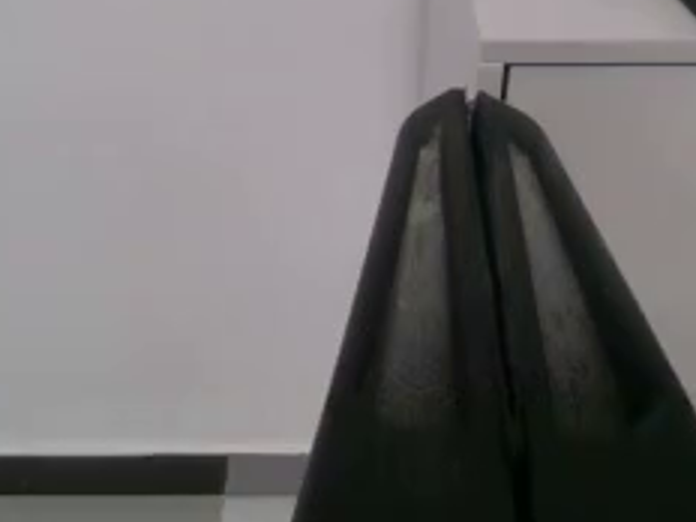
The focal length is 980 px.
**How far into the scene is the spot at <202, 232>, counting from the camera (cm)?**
82.1 cm

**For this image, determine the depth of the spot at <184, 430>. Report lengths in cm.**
102.9 cm

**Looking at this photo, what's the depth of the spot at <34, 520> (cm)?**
107.4 cm

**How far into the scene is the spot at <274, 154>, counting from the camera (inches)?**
30.0 in

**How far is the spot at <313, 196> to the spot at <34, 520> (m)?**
0.527 m

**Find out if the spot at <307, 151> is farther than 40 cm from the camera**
yep

